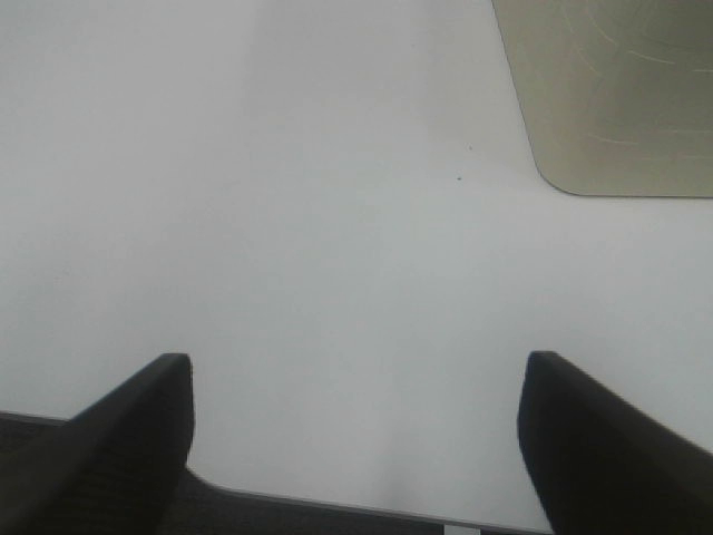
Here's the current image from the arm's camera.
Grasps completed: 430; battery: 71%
From where this photo was taken, how far away is the bare white table at (280, 201)?
0.414 m

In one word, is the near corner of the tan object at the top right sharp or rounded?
Rounded

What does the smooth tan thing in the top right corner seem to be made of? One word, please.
Plastic

Depth reading at the spot at (257, 187)?
0.420 m

Checking: how far is the spot at (10, 418) from my camera right now?
0.327 m

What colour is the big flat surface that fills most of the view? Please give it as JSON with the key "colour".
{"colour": "white"}

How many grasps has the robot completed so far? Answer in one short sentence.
The robot has completed 430 grasps so far.

